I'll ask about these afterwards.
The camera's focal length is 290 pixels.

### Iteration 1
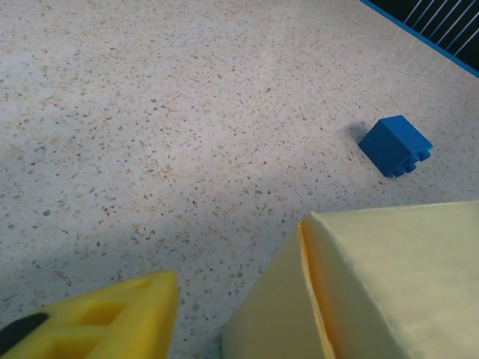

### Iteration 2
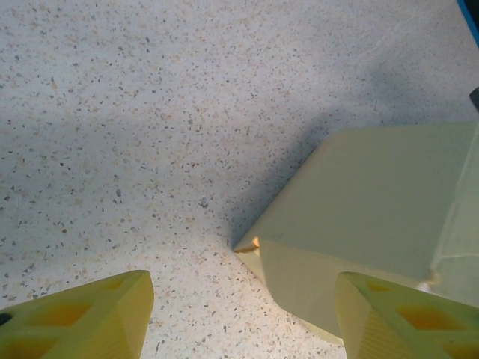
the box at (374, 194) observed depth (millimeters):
187
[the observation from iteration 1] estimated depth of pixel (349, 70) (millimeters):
348
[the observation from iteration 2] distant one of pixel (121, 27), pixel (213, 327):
pixel (121, 27)
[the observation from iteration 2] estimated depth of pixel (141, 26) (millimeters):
258
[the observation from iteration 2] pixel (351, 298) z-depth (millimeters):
79
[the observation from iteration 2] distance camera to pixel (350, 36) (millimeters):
398
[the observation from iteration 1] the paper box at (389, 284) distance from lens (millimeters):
53
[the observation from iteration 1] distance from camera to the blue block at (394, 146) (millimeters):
232
